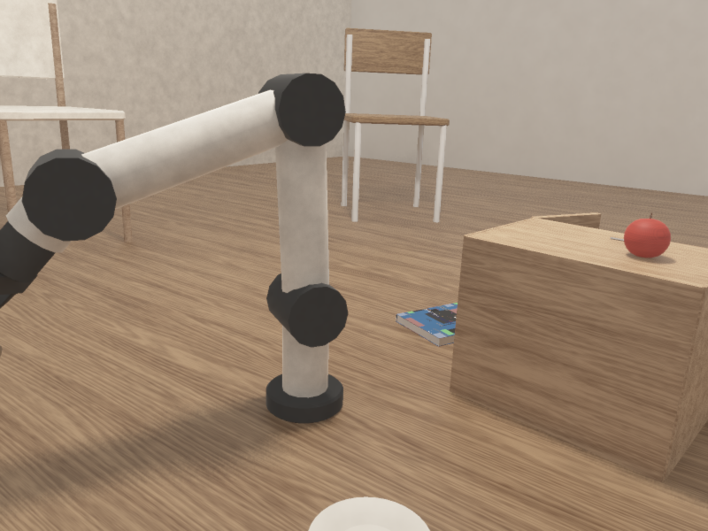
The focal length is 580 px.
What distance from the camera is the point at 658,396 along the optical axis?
0.841 meters

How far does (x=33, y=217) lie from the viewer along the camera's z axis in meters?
0.700

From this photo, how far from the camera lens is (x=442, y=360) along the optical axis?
4.061ft

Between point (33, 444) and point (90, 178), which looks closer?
point (90, 178)

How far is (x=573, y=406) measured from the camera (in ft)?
3.075

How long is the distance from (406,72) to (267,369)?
2.066 metres

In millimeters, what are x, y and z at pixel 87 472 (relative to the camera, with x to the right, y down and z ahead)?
(-385, 298, 834)

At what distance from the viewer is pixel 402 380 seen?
3.755ft

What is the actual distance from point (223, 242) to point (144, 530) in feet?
4.881

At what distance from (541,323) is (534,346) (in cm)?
4.3

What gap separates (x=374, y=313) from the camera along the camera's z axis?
4.897ft

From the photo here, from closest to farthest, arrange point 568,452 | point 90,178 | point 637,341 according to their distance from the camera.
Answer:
point 90,178 → point 637,341 → point 568,452

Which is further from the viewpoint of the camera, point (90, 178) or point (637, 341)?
point (637, 341)

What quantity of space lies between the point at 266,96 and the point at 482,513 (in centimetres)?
65.8

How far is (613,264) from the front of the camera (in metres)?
0.877

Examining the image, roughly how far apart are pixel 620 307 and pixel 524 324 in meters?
0.163

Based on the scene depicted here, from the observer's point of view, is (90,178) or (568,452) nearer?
(90,178)

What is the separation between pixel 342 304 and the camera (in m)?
0.953

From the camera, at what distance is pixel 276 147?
0.892 metres

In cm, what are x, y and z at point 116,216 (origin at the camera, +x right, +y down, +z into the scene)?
(-103.3, -21.4, 251.3)

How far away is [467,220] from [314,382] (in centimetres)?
186.9

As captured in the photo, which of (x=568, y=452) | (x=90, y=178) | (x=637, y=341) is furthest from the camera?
(x=568, y=452)

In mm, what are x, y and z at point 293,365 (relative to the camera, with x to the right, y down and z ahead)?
(-103, 171, 982)
